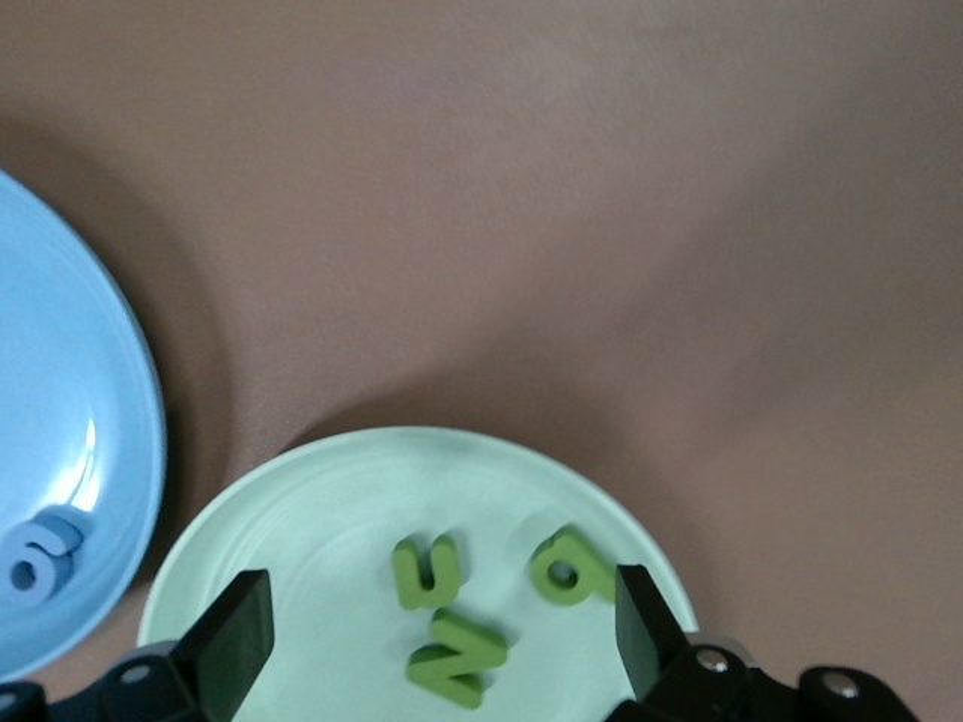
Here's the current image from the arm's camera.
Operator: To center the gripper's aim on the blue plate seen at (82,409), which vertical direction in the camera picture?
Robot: Up.
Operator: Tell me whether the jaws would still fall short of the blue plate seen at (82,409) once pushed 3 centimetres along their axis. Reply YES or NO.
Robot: YES.
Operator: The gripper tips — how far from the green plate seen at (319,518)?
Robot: 7.0 centimetres.
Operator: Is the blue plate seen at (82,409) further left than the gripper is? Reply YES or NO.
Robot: YES.
